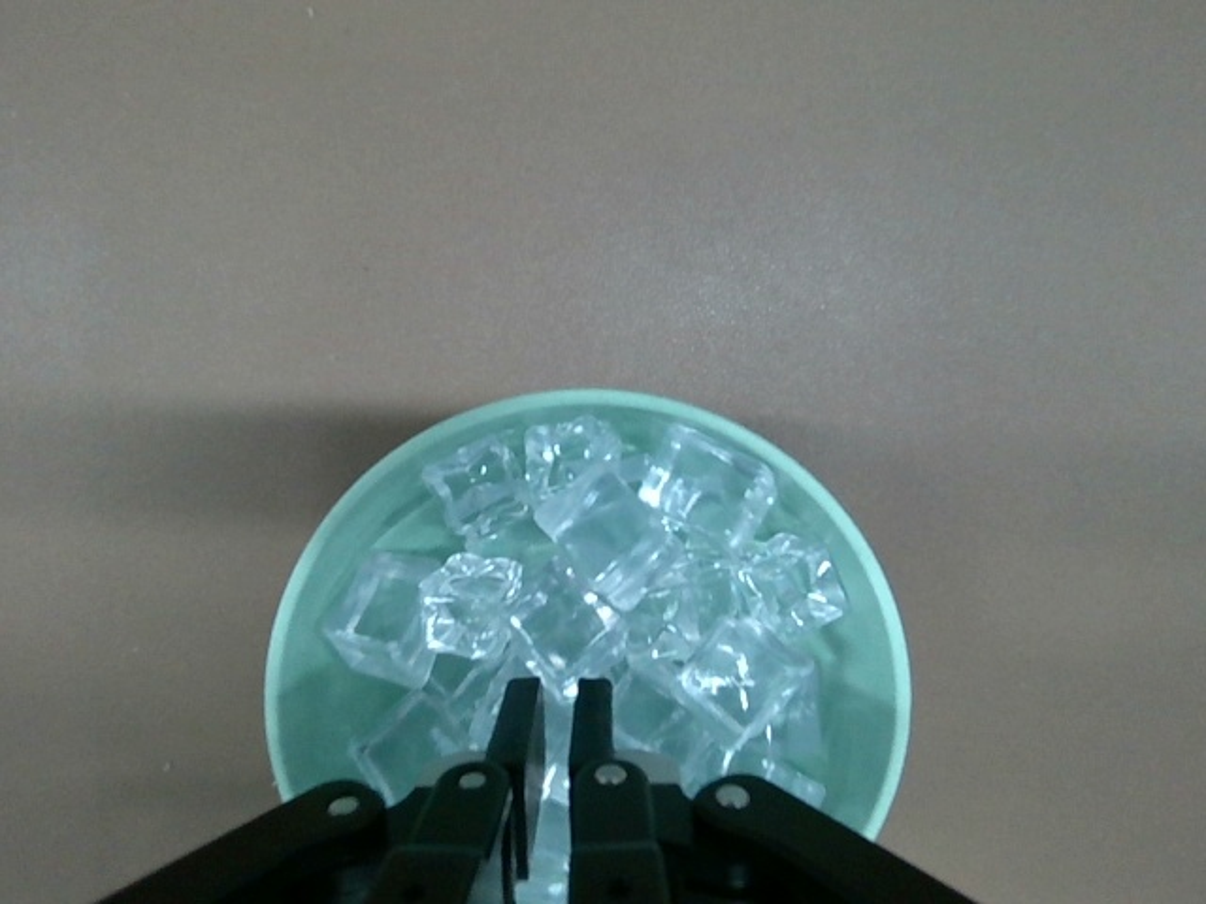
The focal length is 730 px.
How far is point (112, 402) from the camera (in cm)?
19.8
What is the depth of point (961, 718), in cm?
20.8
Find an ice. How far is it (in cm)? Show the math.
Position in the image: (374, 629)
Edges: (373, 675), (395, 554)
Apparent size = sqrt((395 - 373)^2 + (675 - 554)^2) = 123 px
Actual size: about 2.9 cm
Distance = focal length * actual size / apparent size = 730 * 2.9 / 123 = 17.2 cm
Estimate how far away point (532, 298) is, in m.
0.197
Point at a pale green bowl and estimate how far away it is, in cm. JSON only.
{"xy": [321, 705], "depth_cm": 16.1}
